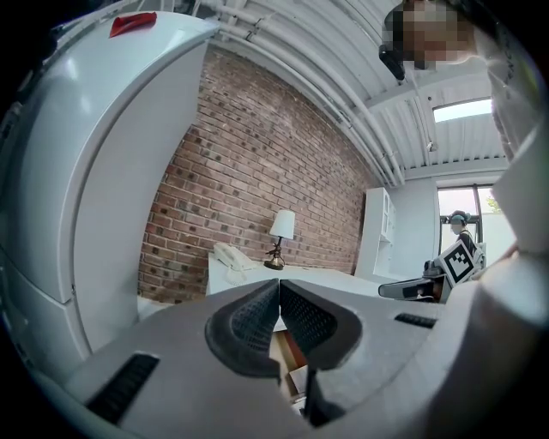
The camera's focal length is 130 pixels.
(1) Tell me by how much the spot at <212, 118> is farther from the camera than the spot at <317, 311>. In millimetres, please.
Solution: about 626 mm
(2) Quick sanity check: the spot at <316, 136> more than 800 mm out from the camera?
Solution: yes
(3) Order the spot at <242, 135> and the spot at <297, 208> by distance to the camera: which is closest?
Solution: the spot at <242, 135>
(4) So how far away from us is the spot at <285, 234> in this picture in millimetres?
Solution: about 782 mm
